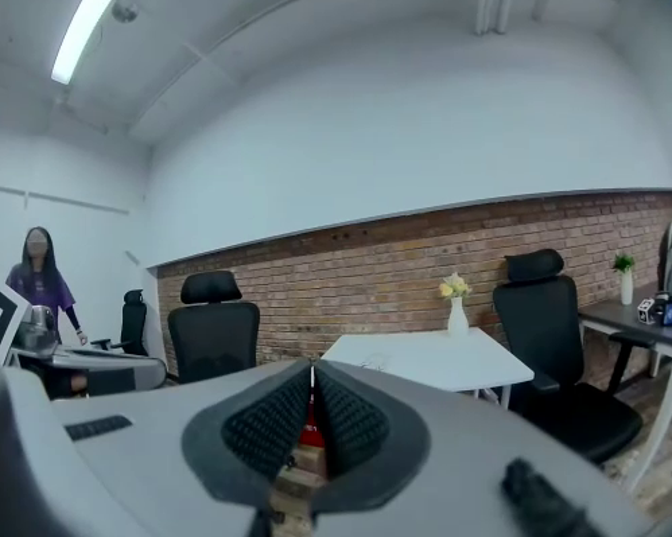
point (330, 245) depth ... 1.3 m.
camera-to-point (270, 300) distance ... 1.5 m.
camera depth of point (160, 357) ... 1.9 m.
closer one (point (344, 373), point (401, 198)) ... Point (344, 373).
